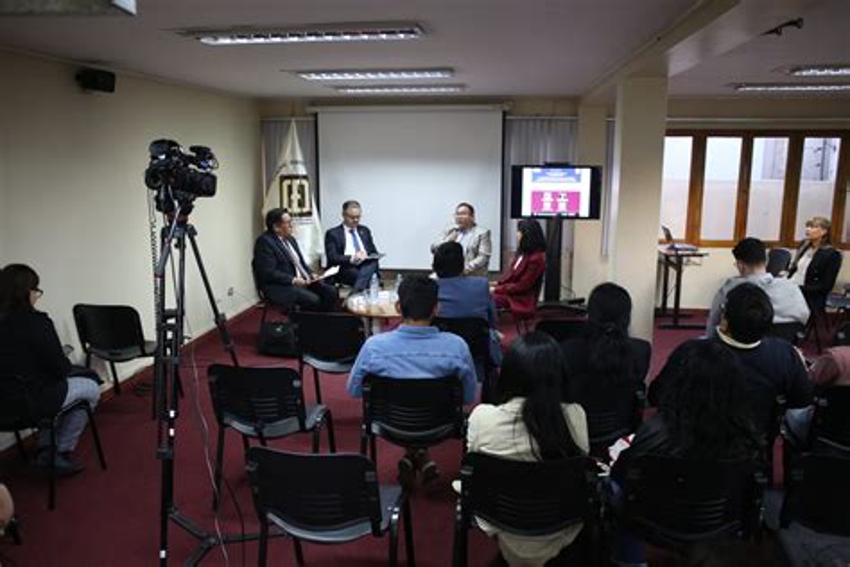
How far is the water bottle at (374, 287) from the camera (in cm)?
565.0
